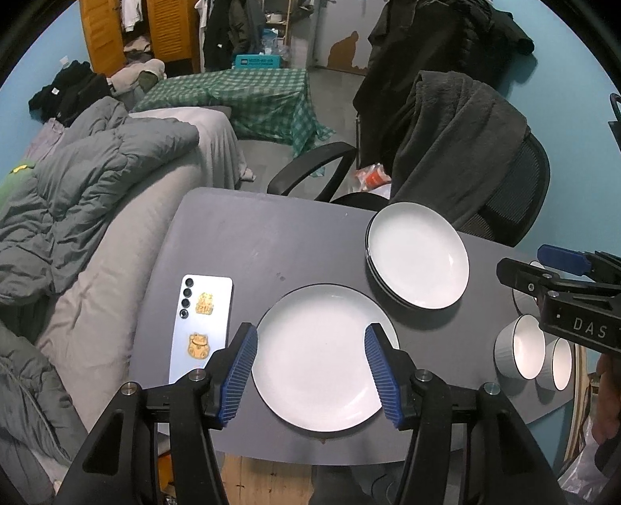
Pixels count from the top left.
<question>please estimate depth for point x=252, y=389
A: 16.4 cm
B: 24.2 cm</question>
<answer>B</answer>
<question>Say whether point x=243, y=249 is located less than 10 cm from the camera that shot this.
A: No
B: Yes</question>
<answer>A</answer>
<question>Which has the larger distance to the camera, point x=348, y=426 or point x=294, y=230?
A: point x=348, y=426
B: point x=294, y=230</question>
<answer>B</answer>
